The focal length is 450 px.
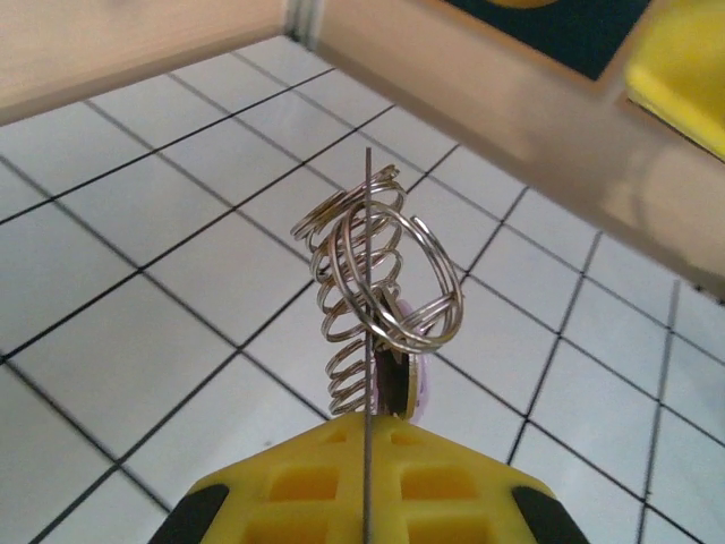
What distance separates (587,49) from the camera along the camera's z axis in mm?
511

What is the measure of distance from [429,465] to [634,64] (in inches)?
4.39

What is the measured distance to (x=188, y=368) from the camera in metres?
0.299

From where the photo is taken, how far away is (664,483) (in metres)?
0.340

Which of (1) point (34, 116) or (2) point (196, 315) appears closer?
(2) point (196, 315)

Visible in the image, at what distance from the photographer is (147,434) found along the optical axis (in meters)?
0.269

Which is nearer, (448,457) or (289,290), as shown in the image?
(448,457)

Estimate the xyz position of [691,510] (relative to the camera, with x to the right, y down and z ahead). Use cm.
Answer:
(24.7, 17.6, 33.1)

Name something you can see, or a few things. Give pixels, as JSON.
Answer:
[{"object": "keyring", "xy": [374, 295]}]

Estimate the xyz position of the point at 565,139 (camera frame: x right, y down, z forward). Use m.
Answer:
(0.266, -0.174, 0.575)

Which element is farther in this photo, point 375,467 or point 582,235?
point 582,235

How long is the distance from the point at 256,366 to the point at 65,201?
210 millimetres

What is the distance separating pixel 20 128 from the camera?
1.282 ft

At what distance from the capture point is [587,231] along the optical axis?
1.711 ft

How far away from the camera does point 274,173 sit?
17.39 inches

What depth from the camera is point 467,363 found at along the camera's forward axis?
0.362 metres

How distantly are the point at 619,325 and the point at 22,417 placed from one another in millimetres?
485

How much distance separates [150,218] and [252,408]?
0.185 m
